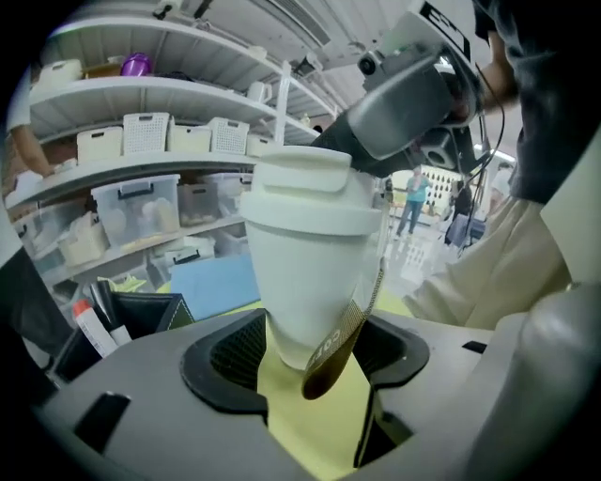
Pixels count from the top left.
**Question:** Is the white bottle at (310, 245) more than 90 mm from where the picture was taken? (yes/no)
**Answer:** no

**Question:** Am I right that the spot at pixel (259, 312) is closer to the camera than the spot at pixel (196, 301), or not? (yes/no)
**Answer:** yes

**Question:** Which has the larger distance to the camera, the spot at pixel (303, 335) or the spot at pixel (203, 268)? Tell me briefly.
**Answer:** The spot at pixel (203, 268).

